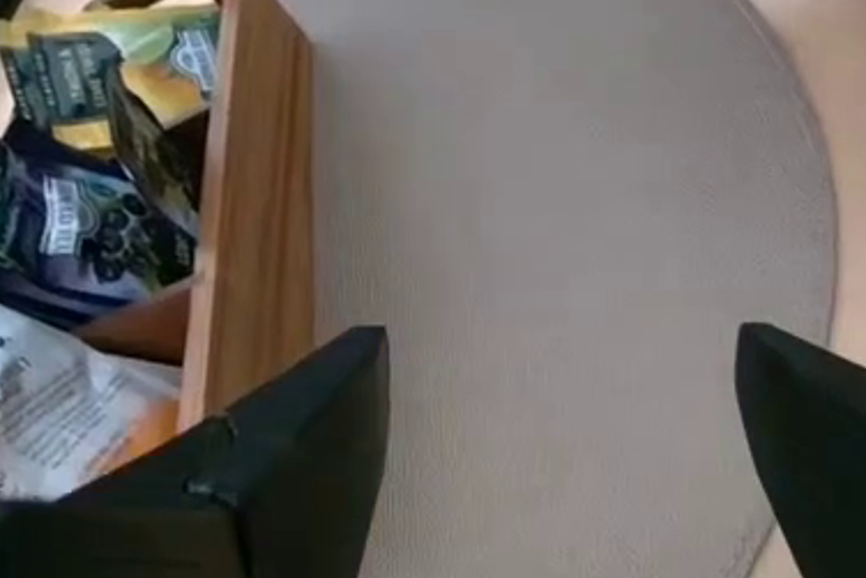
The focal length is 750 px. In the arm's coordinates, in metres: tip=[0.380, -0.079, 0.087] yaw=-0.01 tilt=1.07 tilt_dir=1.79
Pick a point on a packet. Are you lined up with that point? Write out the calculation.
Packet: pixel (58, 247)
Where the gripper would land, going straight down: (690, 530)
Error right in the picture ≈ -0.170 m
Error up in the picture ≈ 0.086 m
Picture right, in the arm's axes = (cos(yaw), sin(yaw)) = (cos(-0.01), sin(-0.01)) = (1.000, -0.010)
Picture up, in the arm's axes = (-sin(yaw), cos(yaw)) = (0.010, 1.000)
Move = error right × picture right + error up × picture up = -0.170 × (1.000, -0.010) + 0.086 × (0.010, 1.000) = (-0.169, 0.088) m
Target = tip + move = (0.380, -0.079) + (-0.169, 0.088) = (0.211, 0.009) m
Length of the move = √((-0.169)² + 0.088²) = 0.191 m
Lined up (within 0.02 m)? 0.191 ≥ 0.02, so no
